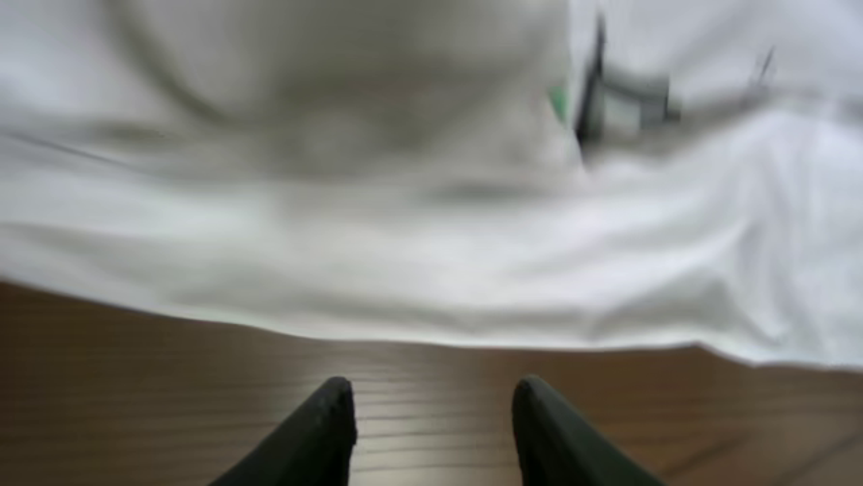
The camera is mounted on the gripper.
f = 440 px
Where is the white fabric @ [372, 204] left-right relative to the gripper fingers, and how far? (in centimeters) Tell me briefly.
Approximately 2.4 cm to the left.
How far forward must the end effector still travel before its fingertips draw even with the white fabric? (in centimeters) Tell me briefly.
Roughly 9.0 cm ahead of the tips.
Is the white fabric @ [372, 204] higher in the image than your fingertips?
Yes.
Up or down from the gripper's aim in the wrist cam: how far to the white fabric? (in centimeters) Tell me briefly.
1.1 cm up relative to the gripper axis.
